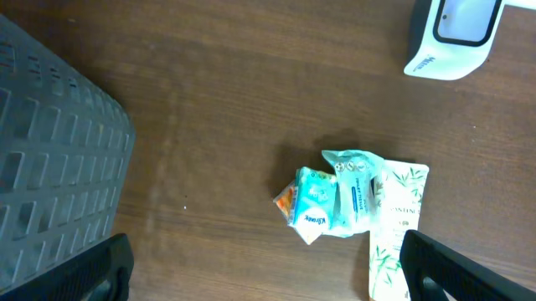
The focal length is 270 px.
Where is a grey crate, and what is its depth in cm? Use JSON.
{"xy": [68, 134], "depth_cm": 22.9}
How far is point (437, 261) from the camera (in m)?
0.075
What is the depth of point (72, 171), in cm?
24.8
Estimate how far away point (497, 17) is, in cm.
33.8
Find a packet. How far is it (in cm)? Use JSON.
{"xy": [356, 164], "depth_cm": 35.4}
